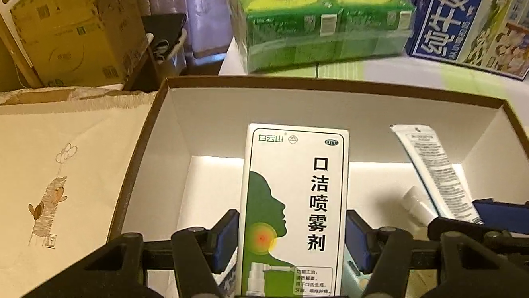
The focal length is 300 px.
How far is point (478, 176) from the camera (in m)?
0.301
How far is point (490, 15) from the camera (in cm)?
37.9
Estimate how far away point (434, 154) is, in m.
0.193
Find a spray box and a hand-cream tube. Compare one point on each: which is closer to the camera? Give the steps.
Spray box: at (294, 209), depth ~ 14.5 cm
Hand-cream tube: at (435, 173), depth ~ 18.0 cm
Comparison: 14.5 < 18.0
Closer to the camera: spray box
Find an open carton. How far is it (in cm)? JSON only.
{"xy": [340, 113], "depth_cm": 27.2}
